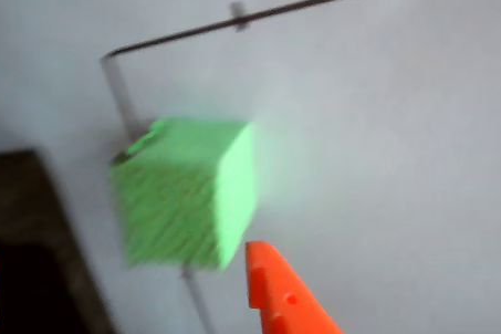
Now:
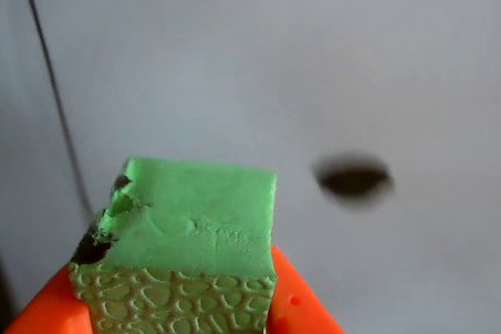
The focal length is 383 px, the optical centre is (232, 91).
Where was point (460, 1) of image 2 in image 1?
out of view
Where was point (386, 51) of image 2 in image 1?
out of view
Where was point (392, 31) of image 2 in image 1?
out of view
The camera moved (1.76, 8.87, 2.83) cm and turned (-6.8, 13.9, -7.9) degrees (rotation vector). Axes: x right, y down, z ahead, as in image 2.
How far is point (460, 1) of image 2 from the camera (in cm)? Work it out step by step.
Same point in image 1: out of view, so can't triangulate
Depth: about 11.5 cm
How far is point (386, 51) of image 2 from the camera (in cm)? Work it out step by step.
Same point in image 1: out of view, so can't triangulate
Depth: about 12.2 cm
